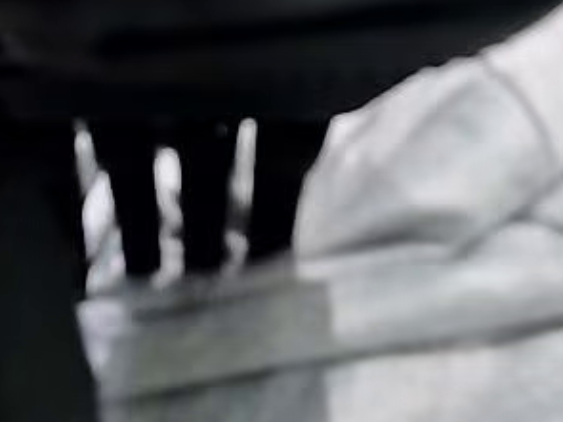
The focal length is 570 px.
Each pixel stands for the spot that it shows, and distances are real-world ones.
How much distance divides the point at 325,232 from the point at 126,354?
0.055 meters

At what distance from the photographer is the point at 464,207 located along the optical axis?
144 millimetres

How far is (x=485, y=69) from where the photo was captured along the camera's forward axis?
0.166m

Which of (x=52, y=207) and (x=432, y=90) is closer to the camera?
(x=52, y=207)

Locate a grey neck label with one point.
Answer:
(212, 335)

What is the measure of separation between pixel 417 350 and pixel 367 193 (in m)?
0.039

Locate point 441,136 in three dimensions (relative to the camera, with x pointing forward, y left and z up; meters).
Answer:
(0.156, -0.039, 0.018)

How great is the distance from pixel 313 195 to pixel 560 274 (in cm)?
5.7

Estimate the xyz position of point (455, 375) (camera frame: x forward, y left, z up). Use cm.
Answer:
(13.0, -3.7, -3.6)

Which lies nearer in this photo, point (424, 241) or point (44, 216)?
point (44, 216)

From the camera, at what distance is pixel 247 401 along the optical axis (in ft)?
0.409

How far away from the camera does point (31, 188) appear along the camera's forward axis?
0.220ft

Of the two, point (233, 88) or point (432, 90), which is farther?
point (432, 90)

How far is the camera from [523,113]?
6.24 inches

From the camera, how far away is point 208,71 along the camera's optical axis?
0.061m

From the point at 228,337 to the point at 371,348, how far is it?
31 millimetres

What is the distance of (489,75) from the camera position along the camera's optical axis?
16.5 cm

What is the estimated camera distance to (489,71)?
0.166 metres
